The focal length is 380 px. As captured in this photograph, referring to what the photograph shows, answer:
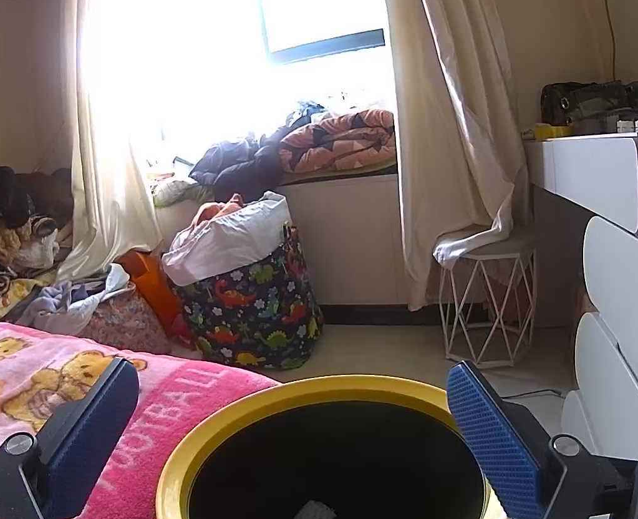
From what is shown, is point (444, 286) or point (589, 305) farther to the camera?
point (444, 286)

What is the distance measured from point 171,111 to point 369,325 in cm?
205.7

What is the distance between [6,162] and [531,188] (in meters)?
3.098

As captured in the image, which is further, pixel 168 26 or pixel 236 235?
pixel 168 26

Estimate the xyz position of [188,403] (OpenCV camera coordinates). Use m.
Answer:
(-0.151, 0.169, 0.406)

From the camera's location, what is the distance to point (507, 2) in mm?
1075

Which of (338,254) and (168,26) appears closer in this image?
(338,254)

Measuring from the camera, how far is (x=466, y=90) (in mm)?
1071

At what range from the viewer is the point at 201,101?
7.973 ft

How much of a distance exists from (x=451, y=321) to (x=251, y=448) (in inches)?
48.66

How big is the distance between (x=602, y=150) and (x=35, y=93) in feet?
10.573

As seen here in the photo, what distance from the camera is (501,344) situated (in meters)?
1.267

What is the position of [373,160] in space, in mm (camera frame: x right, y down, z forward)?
(220, -389, 1473)

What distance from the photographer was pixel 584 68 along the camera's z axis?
42.27 inches

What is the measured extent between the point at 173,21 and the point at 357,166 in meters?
2.076

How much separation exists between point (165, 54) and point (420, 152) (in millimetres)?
2220

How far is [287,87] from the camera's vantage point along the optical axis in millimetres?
2234

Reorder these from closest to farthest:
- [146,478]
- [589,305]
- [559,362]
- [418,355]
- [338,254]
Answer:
1. [146,478]
2. [589,305]
3. [559,362]
4. [418,355]
5. [338,254]

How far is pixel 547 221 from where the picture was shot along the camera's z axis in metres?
1.213

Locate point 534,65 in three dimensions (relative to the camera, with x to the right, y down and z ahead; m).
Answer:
(0.820, -0.720, 1.135)

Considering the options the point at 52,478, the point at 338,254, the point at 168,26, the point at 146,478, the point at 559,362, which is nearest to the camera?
the point at 52,478

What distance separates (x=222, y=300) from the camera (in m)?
1.310

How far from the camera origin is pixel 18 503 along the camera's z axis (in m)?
0.046
